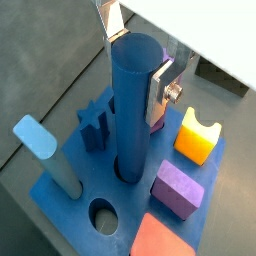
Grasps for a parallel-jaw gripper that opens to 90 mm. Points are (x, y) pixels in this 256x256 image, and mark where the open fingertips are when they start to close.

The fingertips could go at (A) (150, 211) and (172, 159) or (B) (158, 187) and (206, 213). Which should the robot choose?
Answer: A

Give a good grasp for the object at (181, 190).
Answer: [[162, 218], [185, 172]]

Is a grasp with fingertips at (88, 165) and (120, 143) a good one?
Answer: No

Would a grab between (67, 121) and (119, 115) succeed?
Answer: Yes

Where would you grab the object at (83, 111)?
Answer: [[76, 137], [113, 121]]

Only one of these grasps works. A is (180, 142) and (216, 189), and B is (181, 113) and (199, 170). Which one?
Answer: B

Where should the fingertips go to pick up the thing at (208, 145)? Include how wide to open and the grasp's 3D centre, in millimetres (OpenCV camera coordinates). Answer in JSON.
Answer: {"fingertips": [[177, 122], [213, 160]], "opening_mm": 67, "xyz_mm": [106, 13, 239]}

